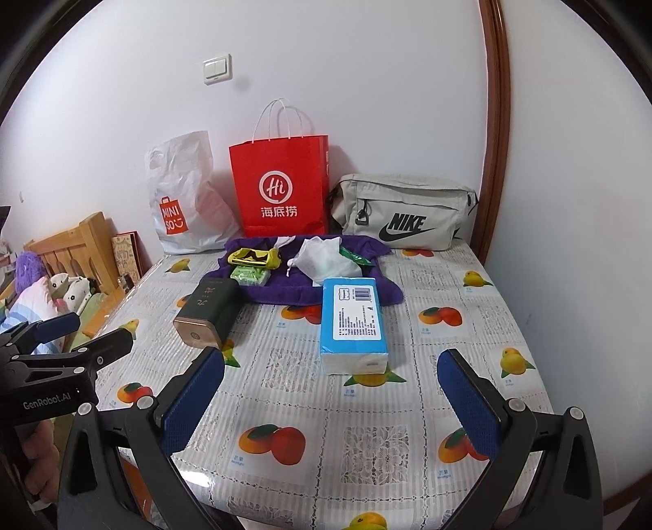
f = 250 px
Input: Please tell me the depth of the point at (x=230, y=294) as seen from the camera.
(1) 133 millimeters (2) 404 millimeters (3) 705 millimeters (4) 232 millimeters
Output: (2)
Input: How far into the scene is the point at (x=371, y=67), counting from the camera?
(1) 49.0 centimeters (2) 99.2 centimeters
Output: (1)
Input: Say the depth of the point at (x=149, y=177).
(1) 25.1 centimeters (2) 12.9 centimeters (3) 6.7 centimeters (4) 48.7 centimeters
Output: (4)
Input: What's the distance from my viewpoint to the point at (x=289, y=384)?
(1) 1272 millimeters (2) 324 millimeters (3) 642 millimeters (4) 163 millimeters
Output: (2)
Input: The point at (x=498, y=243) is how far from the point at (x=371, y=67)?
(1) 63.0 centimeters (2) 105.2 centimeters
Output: (1)
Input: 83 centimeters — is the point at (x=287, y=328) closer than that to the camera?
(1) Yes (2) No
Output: (1)
